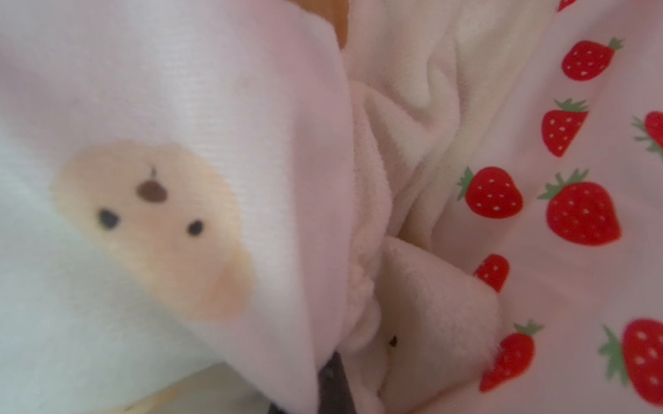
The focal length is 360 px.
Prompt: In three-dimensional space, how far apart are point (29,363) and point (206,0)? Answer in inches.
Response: Looks like 2.9 inches.

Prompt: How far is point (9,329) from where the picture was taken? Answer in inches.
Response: It's about 2.6 inches away.

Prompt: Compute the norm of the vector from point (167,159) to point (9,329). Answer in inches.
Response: Best guess: 1.6 inches.

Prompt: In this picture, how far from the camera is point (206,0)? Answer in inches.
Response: Around 2.5 inches.

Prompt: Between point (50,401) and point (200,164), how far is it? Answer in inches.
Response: I get 2.3 inches.

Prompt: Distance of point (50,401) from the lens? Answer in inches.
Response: Approximately 3.0 inches.

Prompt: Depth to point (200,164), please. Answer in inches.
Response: It's about 2.7 inches away.

